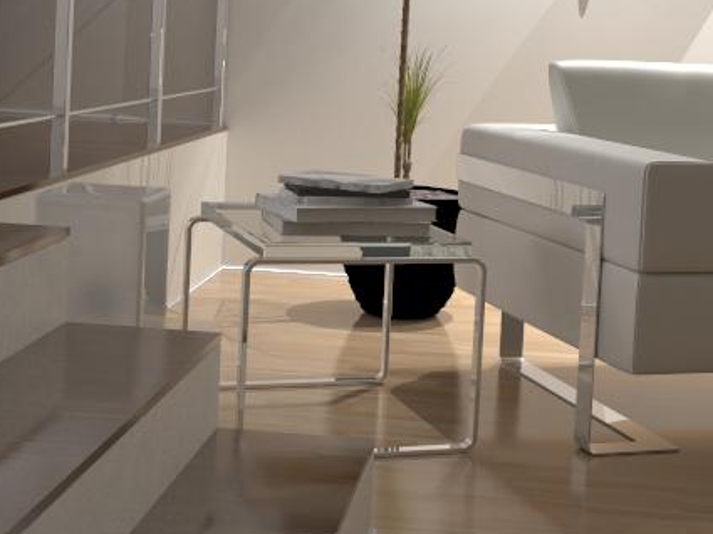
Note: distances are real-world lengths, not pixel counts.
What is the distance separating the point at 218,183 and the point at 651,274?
2156mm

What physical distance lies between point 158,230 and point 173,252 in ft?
4.76

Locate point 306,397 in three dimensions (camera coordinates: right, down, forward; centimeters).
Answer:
(-11, 27, 317)

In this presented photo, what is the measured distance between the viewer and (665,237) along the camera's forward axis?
2634mm

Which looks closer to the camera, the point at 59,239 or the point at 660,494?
the point at 59,239

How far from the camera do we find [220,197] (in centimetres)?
460

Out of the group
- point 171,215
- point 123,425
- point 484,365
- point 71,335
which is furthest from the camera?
point 171,215

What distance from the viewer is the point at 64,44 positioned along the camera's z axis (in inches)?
121

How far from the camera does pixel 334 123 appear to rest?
4.58 m

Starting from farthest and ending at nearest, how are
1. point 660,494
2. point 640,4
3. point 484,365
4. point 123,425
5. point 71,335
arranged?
point 640,4 > point 484,365 > point 660,494 > point 71,335 > point 123,425

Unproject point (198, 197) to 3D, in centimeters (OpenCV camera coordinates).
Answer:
(-46, -21, 431)

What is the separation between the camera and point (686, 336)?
8.81 feet

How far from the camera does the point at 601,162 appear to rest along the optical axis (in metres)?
2.76

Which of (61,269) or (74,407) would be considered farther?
(61,269)

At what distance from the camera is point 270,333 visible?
3.78 m

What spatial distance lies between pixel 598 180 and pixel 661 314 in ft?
0.94

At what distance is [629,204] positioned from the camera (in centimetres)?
265

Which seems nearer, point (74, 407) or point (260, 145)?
point (74, 407)

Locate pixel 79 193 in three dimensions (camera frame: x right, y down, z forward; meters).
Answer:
(-0.47, -0.13, 2.54)

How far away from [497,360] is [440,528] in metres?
1.22

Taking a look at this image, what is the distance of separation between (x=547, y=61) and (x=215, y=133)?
3.42 ft

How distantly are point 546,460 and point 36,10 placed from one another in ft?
8.50

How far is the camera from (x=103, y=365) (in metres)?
2.10
